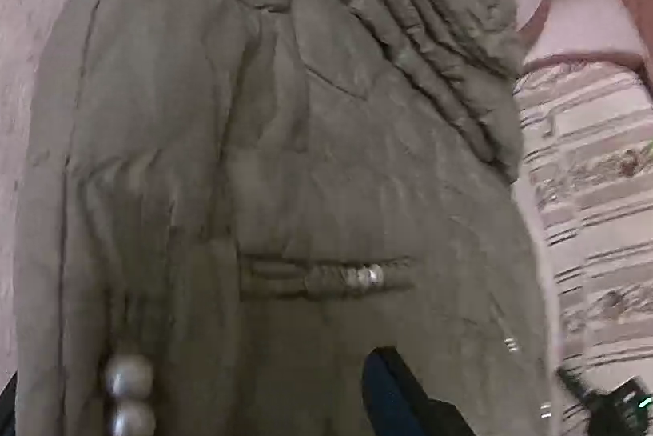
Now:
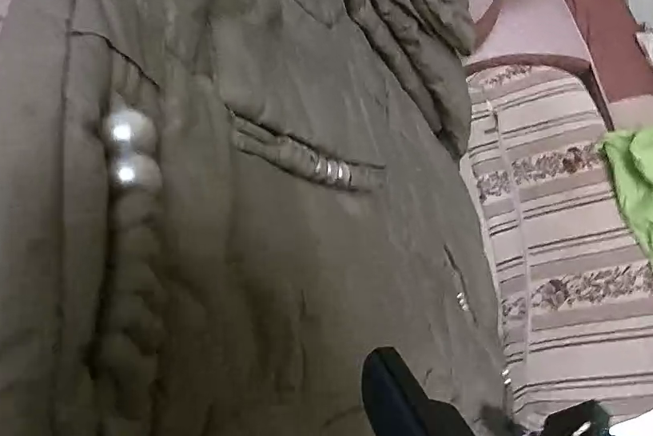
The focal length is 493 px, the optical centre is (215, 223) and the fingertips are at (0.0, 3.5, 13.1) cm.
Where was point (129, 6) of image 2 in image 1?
[126, 207]
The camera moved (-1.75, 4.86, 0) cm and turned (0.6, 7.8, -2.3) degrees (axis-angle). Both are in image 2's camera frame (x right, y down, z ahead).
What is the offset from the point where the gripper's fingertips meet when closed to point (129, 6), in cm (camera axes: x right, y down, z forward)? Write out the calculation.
Same point in image 1: (126, 207)
Lens distortion: too large to triangulate
Depth ~ 11.7 cm
Right of the camera ~ -2.2 cm
Down from the camera ~ -5.6 cm
Offset = (right, down, depth) - fingertips = (-2.2, -5.6, 11.7) - (0.0, 3.5, 13.1) = (-2.2, -9.1, -1.4) cm
Between the fingers? no
